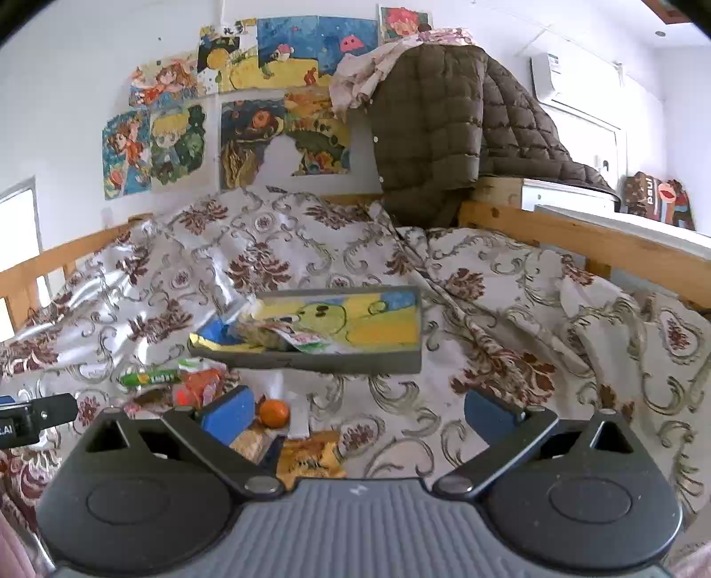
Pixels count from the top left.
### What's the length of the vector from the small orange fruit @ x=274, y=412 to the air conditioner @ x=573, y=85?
It comes to 192.6 centimetres.

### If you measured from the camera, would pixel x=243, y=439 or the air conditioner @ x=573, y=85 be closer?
Pixel x=243, y=439, I think.

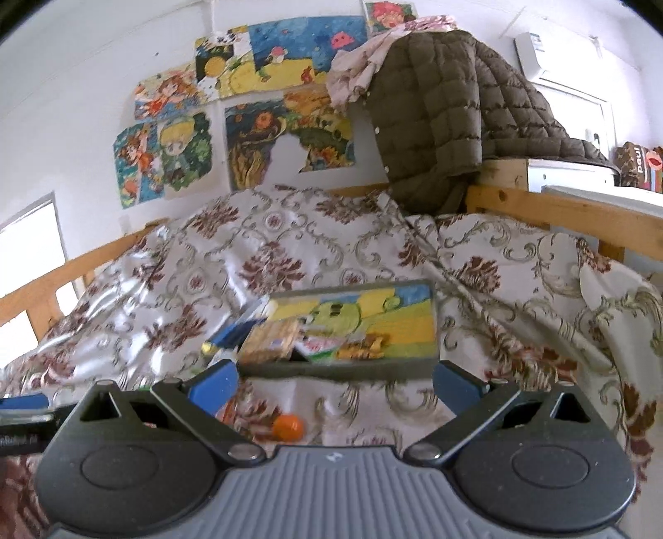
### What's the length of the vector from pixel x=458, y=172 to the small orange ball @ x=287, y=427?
It comes to 67.8 centimetres.

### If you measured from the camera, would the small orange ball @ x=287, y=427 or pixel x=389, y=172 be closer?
The small orange ball @ x=287, y=427, I think.

